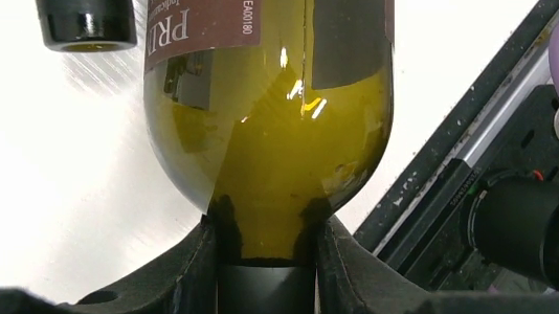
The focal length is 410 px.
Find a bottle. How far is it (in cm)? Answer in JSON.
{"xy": [267, 81], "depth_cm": 10.1}
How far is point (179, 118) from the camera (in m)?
0.109
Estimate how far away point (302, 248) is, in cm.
12.0
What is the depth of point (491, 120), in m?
0.288
